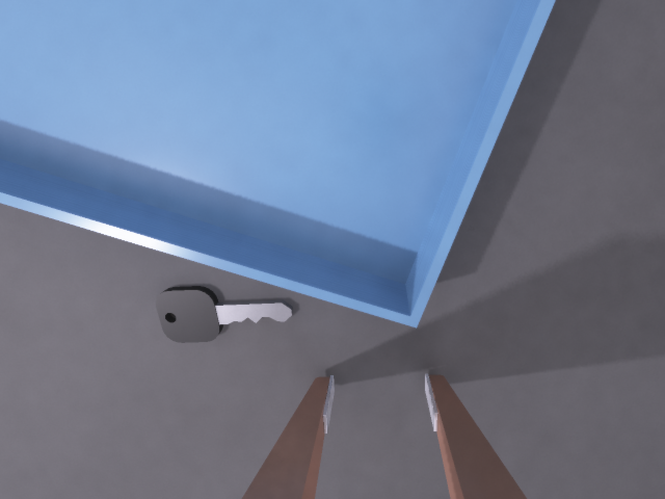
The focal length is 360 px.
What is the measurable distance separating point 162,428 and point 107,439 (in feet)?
0.083

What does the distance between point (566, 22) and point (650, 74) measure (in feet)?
0.094

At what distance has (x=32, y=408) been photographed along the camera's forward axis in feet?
0.525

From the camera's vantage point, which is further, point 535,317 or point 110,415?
point 110,415

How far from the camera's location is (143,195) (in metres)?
0.120

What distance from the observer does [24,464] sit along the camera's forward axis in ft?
0.563

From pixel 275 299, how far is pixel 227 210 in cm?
3.5

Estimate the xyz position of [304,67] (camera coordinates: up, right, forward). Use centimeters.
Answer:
(5.1, -0.7, 10.1)

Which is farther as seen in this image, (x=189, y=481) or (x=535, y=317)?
(x=189, y=481)

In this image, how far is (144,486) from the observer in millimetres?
169

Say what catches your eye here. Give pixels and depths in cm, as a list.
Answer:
- key (209,313): 13.1 cm

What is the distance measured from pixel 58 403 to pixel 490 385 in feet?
0.565

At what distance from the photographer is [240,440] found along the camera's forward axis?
154mm

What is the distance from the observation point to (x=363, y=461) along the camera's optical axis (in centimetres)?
15.0

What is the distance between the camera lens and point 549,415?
132 mm

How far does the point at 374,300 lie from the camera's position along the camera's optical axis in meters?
0.101

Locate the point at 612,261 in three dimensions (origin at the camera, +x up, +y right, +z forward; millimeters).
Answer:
(-4, 93, 110)
